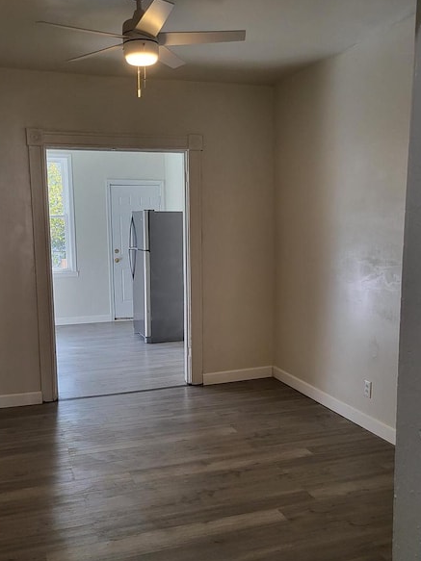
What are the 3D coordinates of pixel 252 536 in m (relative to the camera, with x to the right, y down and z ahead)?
(0.20, 1.19, 2.45)

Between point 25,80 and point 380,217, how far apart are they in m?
2.80

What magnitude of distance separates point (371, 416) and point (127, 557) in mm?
2036

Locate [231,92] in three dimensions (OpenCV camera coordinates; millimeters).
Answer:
(177, -1600, 4645)

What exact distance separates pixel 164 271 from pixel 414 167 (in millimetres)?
5184

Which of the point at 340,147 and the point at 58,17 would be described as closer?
the point at 58,17

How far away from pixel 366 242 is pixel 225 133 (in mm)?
1681

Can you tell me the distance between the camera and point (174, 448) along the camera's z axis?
3.41 m

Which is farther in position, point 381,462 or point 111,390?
point 111,390

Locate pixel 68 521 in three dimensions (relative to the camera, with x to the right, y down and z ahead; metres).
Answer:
(-0.70, 1.19, 2.57)

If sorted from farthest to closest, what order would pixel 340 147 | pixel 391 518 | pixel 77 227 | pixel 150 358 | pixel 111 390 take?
pixel 77 227 > pixel 150 358 > pixel 111 390 > pixel 340 147 > pixel 391 518

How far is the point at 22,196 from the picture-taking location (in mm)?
4153

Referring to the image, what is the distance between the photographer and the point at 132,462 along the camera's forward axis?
10.5 feet

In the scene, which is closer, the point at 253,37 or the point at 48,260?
the point at 253,37

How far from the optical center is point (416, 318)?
1.38 m

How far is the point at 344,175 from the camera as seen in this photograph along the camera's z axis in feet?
12.7

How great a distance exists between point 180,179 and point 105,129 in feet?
10.8

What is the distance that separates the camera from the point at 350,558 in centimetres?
230

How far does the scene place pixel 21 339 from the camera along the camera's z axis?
4223 mm

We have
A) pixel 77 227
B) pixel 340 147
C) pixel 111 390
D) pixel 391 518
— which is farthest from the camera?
pixel 77 227

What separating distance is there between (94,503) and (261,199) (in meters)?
3.00

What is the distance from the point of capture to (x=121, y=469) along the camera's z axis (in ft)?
10.2

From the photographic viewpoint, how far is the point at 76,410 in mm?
4118
